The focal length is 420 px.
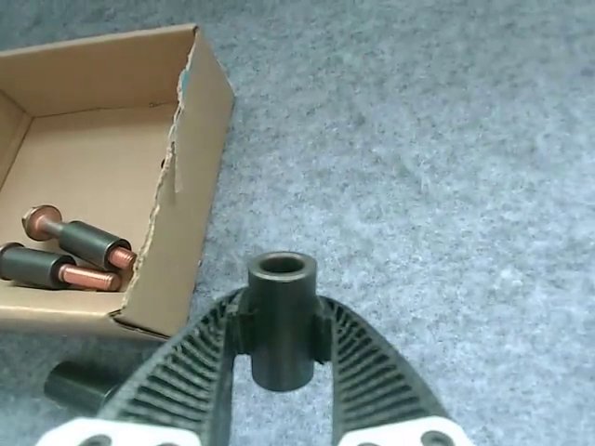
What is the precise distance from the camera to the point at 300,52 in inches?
10.34

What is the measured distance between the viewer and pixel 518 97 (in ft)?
0.695

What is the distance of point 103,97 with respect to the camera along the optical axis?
10.56 inches

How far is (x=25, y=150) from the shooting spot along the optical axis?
27.9 cm

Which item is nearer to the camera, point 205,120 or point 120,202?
point 205,120

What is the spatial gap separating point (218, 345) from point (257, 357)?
0.020 meters

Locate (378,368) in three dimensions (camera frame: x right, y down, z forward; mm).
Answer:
(16, 32, 92)

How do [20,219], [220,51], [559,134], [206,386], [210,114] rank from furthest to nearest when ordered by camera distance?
[220,51], [20,219], [210,114], [559,134], [206,386]

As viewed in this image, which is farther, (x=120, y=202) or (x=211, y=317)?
(x=120, y=202)

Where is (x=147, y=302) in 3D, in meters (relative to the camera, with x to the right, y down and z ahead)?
(-0.065, 0.032, 0.169)

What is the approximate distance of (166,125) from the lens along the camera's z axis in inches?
10.23

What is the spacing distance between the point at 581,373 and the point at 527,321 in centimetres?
2.5

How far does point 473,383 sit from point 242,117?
18.5cm

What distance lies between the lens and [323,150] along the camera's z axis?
22.6 centimetres

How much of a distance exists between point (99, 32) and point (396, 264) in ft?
0.955

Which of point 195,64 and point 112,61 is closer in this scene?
point 195,64

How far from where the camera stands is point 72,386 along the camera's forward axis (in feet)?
0.603

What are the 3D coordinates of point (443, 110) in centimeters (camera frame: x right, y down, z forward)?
(7.1, -5.9, 21.9)

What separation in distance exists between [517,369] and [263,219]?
13.0 cm

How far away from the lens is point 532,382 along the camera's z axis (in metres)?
0.156

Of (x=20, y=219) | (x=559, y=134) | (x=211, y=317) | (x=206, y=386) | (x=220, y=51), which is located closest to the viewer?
(x=206, y=386)

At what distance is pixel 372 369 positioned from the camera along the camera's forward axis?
0.092 meters

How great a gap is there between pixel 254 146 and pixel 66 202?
0.119 meters
